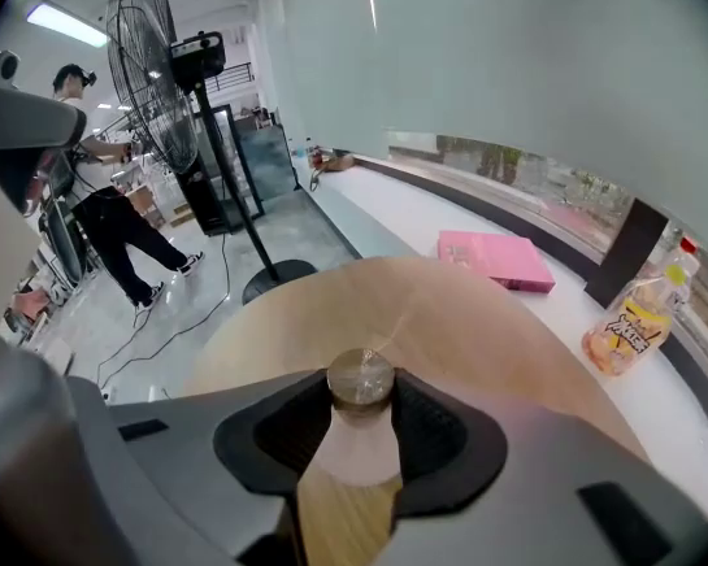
For the spot at (338, 236) versus the spot at (277, 108), closer to the camera is the spot at (338, 236).
Along the camera's viewing axis, the white ledge seen at (438, 210) is 59.9 cm out.
The distance between the lens and the spot at (415, 271) is 31.3 cm.
The spot at (237, 275) lies at roughly 117.3 cm from the camera.
The spot at (189, 313) sits deeper in the scene than the spot at (383, 139), by 26.3 cm.
The depth of the spot at (255, 156) is 183.6 cm.
